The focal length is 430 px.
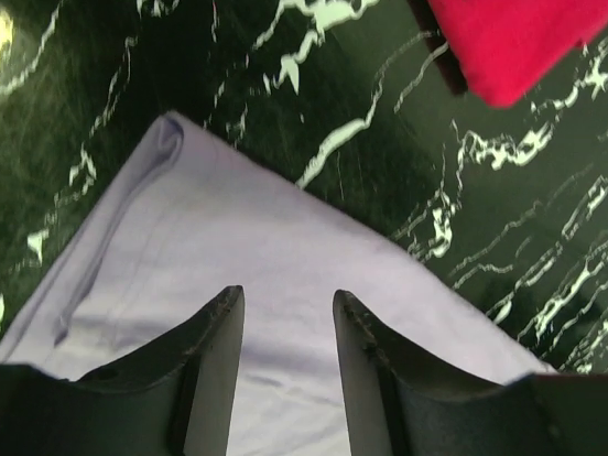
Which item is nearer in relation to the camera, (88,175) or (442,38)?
(88,175)

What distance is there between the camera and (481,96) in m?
0.201

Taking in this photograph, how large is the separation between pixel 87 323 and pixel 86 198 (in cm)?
5.2

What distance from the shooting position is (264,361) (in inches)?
8.47

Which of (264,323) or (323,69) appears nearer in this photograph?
(323,69)

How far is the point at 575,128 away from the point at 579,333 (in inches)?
8.08

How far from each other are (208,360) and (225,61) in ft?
0.363

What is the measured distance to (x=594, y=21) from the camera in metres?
0.196

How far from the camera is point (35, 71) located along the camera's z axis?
0.133 m

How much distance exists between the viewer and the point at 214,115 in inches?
6.40

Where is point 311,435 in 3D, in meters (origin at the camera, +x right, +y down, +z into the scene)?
(0.004, 0.130, 0.263)

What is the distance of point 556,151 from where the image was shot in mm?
255

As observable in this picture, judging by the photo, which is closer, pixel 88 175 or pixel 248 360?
pixel 88 175

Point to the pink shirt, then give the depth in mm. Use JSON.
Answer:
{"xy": [511, 20], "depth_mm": 181}

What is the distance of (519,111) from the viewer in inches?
9.01

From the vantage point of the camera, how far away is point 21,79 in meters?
0.133

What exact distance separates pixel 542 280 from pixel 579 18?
0.181 m

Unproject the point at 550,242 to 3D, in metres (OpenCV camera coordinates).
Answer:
(0.166, 0.010, 0.292)
